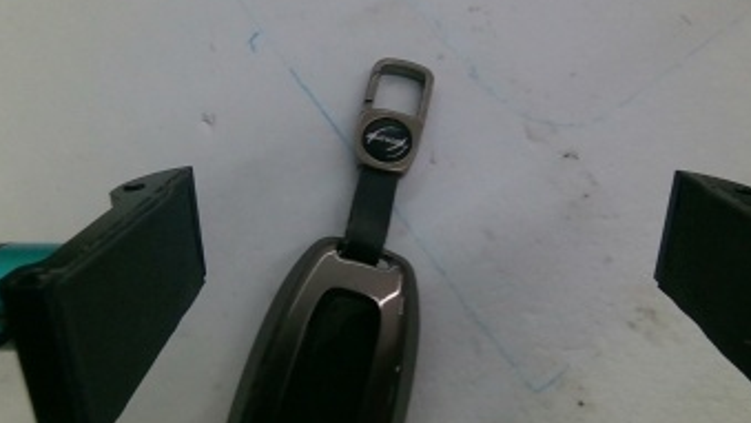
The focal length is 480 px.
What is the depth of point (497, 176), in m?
0.156
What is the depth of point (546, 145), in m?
0.162
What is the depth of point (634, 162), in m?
0.163
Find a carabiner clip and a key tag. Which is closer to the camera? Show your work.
Carabiner clip: at (388, 129), depth ≈ 15.1 cm
Key tag: at (326, 377), depth ≈ 11.5 cm
Comparison: 11.5 < 15.1
Answer: key tag
